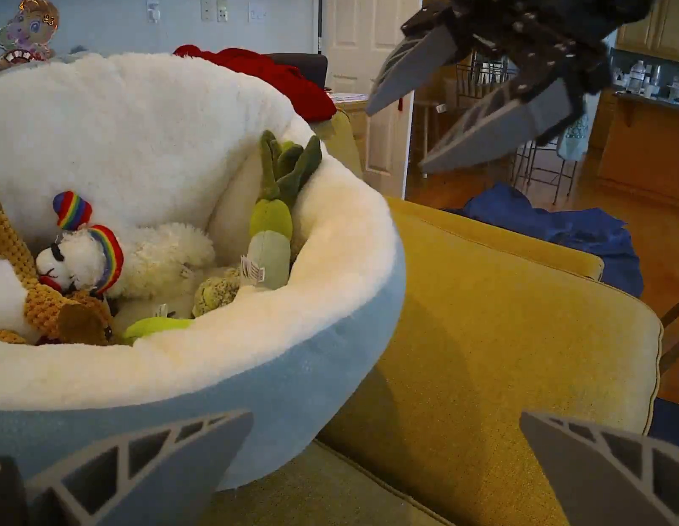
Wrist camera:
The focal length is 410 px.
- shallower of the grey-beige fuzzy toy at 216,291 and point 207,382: Point 207,382
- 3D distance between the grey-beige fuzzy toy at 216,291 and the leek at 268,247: 6.3 cm
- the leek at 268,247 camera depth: 39.1 cm
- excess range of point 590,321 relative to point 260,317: 32.3 cm
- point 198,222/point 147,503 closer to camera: Point 147,503
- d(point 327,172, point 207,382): 31.5 cm
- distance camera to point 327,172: 47.0 cm
